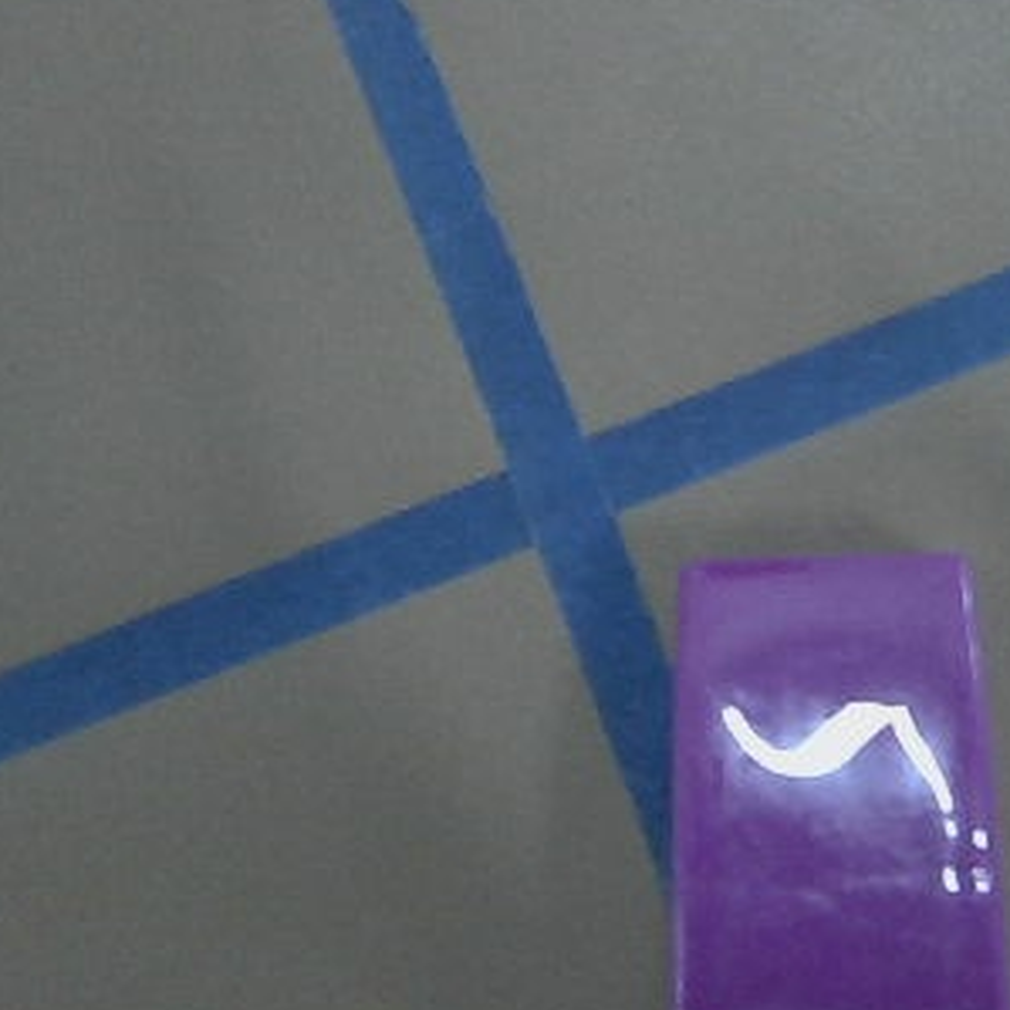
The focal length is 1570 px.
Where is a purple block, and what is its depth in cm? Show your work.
Position in the image: (842, 964)
Edge pixels: (677, 859), (994, 859)
Span in the image = 994 - 677 = 317 px
Real span: about 3.0 cm
Distance = focal length * real span / span in the image = 1570 * 3.0 / 317 = 14.9 cm
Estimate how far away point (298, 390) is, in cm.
19.4
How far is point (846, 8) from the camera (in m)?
0.20
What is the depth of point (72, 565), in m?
0.19
